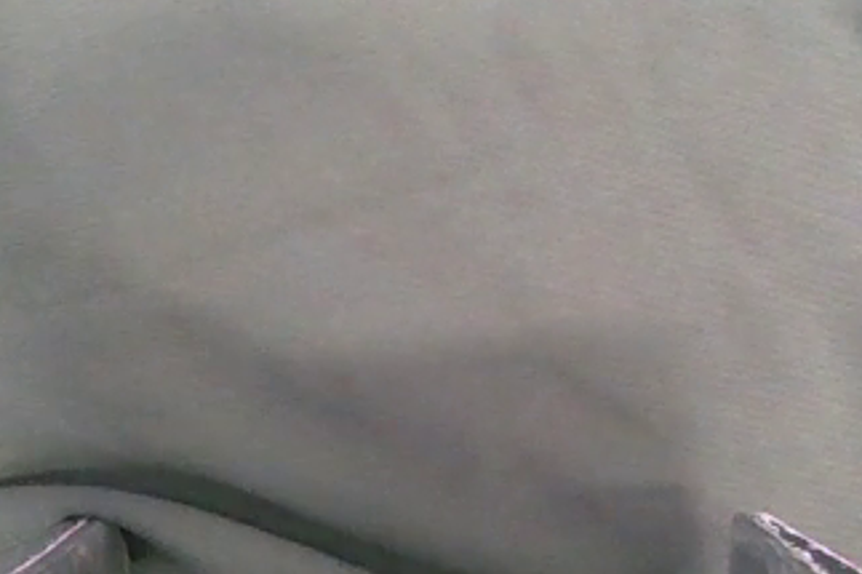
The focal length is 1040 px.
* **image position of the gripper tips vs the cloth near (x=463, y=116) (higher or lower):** lower
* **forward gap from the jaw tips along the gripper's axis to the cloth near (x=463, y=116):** 45mm
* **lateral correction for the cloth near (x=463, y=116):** 6mm right
